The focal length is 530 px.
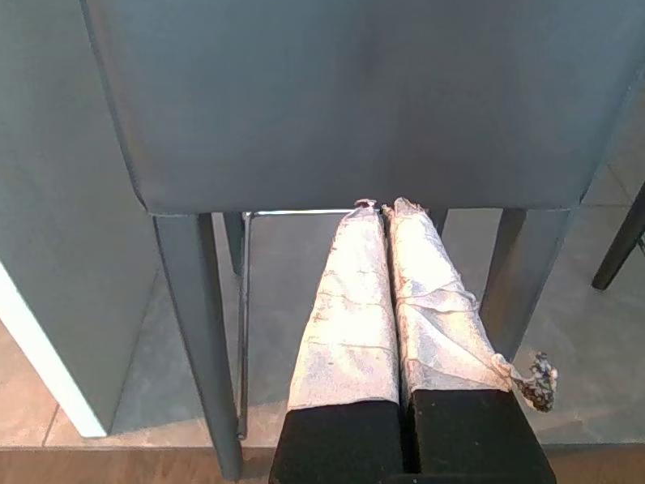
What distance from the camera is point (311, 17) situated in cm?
31.9

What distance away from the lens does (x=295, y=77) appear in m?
0.347

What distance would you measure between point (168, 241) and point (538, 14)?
0.329 meters

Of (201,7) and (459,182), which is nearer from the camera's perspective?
(201,7)

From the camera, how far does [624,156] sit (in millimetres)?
1411

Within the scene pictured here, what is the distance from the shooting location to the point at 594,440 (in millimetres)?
837

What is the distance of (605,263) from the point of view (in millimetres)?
1031

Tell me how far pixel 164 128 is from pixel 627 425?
0.881m

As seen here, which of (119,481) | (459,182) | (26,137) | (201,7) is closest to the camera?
(201,7)

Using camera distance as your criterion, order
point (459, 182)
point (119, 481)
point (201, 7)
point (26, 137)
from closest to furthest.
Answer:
point (201, 7) → point (459, 182) → point (26, 137) → point (119, 481)

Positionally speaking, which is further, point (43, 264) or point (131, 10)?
point (43, 264)

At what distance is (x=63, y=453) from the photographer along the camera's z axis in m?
0.822

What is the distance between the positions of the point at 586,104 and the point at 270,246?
848mm

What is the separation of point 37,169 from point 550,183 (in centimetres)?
57.1

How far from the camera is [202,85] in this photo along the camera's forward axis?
349 millimetres

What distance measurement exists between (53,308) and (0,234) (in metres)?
0.143

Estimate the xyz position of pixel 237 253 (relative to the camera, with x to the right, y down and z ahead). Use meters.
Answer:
(-0.165, 0.023, 1.034)

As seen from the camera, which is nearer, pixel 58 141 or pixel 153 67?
pixel 153 67

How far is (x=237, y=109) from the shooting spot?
14.30 inches

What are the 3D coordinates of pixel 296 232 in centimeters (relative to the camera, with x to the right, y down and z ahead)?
(-5.8, -2.1, 118.7)

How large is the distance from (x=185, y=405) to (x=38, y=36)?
23.20 inches

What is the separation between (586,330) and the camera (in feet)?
3.269

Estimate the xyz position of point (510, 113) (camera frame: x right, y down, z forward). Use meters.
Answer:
(0.134, -0.091, 0.370)
